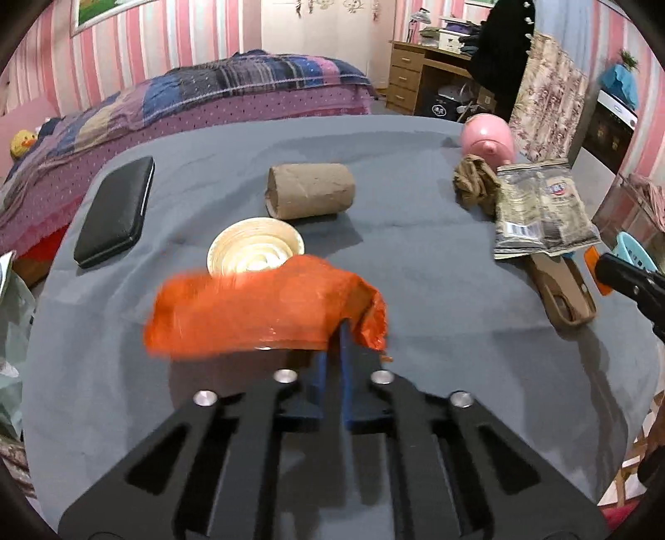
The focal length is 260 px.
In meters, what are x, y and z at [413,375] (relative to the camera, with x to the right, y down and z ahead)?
(0.043, 0.059, 0.122)

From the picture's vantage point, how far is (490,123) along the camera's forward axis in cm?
23.7

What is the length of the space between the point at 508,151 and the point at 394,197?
169 millimetres

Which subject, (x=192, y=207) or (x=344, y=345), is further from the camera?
(x=192, y=207)

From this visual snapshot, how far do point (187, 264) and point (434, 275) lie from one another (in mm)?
171

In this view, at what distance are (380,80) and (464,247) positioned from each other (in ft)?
10.30

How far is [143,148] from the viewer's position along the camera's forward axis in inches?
10.73

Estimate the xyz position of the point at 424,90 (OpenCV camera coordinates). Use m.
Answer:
(0.819, -1.538, 1.785)

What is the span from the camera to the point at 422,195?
0.23m

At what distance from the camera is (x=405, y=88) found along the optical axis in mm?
1879

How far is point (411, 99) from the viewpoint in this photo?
1899mm

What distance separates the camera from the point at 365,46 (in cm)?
202.7

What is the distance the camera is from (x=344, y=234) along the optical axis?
7.35 inches

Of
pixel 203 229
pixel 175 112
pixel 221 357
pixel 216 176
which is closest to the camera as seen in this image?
pixel 221 357

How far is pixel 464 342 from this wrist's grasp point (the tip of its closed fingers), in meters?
0.08

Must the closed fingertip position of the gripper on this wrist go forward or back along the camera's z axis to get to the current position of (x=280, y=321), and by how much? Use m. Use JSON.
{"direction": "back", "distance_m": 0.032}

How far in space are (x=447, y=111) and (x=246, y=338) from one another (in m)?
2.33

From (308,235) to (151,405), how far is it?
15.3 cm

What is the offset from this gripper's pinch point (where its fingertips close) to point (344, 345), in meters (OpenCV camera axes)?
(0.005, -0.003, -0.035)

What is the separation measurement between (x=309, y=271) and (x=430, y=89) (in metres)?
2.46

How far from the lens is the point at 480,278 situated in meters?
0.17

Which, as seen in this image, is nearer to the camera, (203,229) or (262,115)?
(203,229)

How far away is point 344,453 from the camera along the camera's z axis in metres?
0.10

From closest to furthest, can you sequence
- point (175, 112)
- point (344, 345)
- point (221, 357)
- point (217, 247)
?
point (344, 345) < point (221, 357) < point (217, 247) < point (175, 112)

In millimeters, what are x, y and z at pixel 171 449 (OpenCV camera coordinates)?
(-43, 50, 45)

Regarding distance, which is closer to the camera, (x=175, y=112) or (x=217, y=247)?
(x=217, y=247)

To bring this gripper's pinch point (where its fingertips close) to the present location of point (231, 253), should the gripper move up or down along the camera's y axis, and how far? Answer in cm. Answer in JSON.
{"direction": "up", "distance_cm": 4.2}
